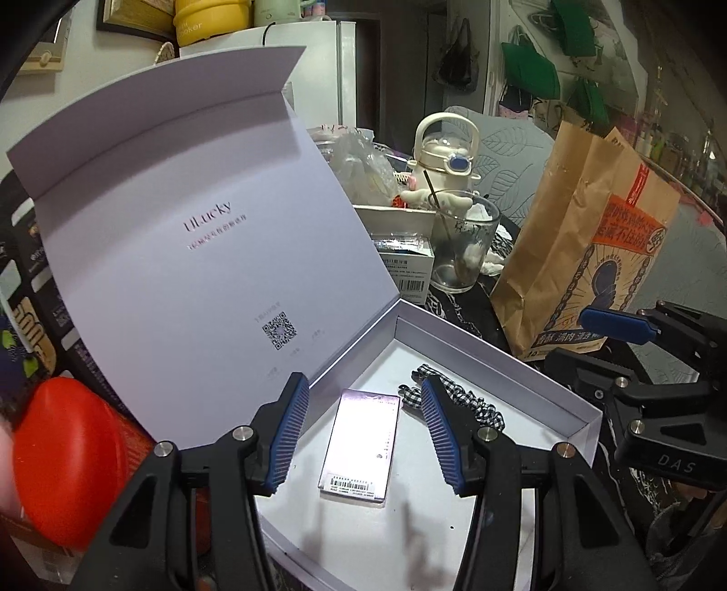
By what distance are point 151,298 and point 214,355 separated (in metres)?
0.052

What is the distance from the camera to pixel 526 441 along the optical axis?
0.663 ft

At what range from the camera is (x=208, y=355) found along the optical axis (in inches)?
5.78

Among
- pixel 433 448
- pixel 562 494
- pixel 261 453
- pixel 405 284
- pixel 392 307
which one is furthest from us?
pixel 405 284

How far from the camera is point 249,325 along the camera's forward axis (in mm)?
165

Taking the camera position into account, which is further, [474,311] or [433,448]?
[474,311]

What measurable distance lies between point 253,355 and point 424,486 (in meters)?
0.163

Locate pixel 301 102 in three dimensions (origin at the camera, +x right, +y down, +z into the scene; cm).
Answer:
(-17.3, -58.7, 62.9)

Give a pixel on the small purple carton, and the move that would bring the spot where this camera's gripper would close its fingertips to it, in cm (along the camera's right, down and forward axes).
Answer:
(361, 447), offset (0.0, 7.2, 6.4)

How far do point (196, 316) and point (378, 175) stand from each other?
270mm

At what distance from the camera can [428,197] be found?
0.295 meters

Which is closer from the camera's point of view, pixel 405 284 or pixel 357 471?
pixel 357 471

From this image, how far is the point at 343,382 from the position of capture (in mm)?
230

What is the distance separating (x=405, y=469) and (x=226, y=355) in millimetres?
159

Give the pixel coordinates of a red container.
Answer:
(64,458)

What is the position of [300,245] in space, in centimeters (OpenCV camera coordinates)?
(-4.4, -4.4, 19.1)

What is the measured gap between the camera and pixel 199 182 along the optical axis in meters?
0.146

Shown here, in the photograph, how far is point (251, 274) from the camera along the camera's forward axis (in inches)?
6.60

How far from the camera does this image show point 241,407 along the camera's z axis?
0.516 feet
